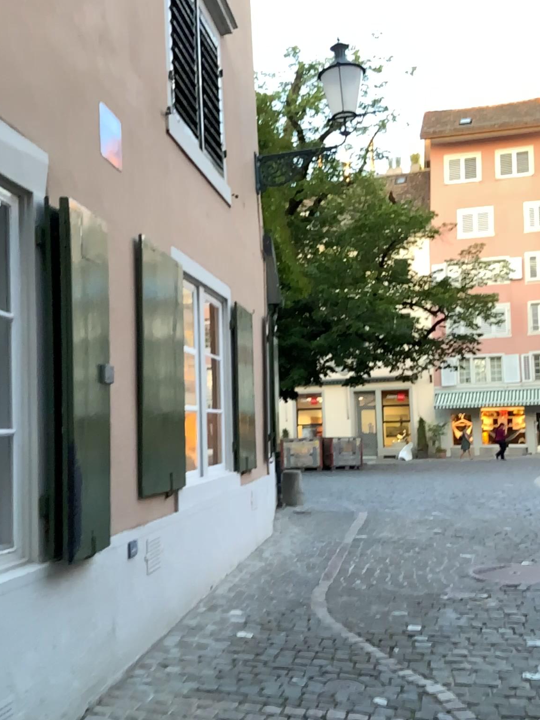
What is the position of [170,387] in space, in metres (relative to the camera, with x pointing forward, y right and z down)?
(4.59, -0.61, 0.17)

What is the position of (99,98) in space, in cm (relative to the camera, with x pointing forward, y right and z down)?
(384, -86, -133)

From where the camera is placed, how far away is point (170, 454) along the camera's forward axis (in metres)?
4.52

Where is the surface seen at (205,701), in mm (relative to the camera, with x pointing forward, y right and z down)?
(3316, -288, 1527)

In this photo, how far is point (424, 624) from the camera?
446 cm

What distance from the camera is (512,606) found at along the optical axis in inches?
188

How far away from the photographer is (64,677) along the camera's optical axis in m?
3.05

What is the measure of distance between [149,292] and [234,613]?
2.04m

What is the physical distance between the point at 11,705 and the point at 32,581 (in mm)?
436

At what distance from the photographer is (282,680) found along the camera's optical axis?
140 inches

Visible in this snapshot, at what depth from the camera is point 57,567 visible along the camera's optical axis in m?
3.04

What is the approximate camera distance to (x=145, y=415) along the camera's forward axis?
415 cm

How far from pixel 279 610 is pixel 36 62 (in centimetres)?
337

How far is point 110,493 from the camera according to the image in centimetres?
345

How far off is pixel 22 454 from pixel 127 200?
5.58ft

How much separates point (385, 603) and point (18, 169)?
11.5 feet

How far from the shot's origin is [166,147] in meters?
5.02
